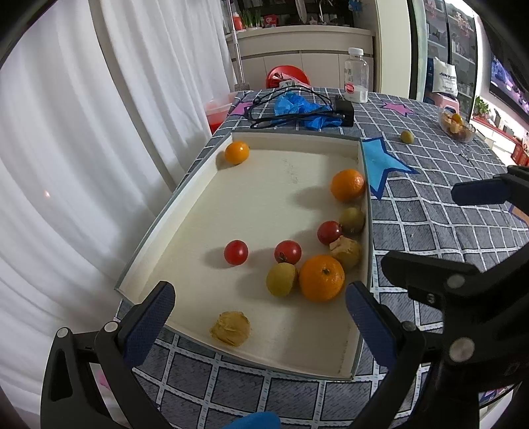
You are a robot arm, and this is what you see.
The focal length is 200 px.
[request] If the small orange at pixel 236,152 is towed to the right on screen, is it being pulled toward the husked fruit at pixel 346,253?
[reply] Yes
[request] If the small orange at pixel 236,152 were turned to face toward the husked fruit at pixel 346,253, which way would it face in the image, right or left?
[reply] Right
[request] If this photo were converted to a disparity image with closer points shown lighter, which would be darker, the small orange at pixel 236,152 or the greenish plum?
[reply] The small orange
